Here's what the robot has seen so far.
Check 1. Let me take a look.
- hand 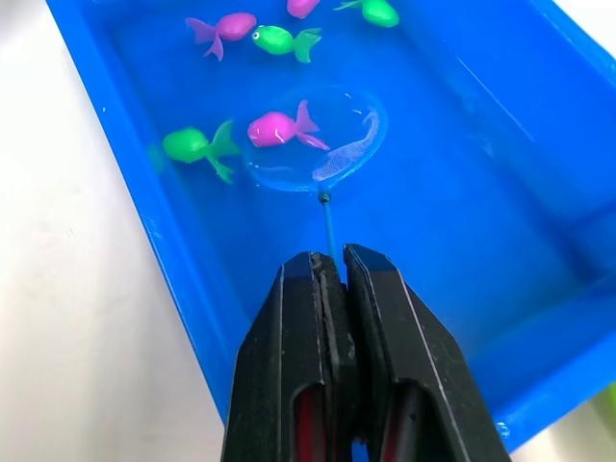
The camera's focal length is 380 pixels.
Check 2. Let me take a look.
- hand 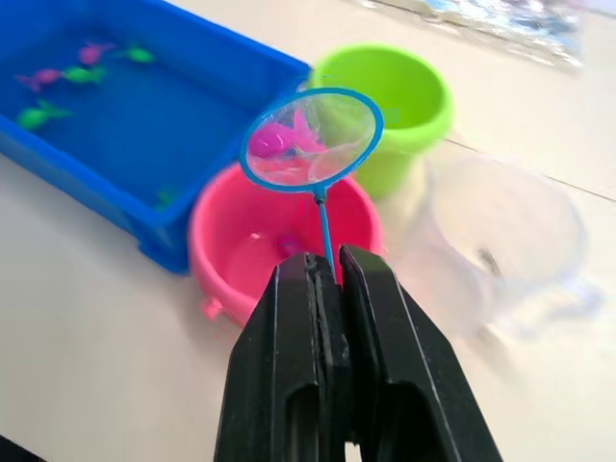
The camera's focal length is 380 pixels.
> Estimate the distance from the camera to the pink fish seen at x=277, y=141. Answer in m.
0.196 m
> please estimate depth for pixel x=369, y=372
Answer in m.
0.060 m
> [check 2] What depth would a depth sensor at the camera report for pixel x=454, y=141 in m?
0.383 m
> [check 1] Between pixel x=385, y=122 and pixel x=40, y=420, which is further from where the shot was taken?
pixel x=385, y=122
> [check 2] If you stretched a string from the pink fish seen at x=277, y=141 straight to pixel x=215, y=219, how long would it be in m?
0.076 m
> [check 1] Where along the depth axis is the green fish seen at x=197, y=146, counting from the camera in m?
0.179 m
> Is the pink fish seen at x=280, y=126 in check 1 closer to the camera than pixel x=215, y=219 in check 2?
yes
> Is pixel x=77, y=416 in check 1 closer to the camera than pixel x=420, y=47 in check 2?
yes
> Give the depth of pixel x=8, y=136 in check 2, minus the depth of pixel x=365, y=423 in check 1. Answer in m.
0.202 m
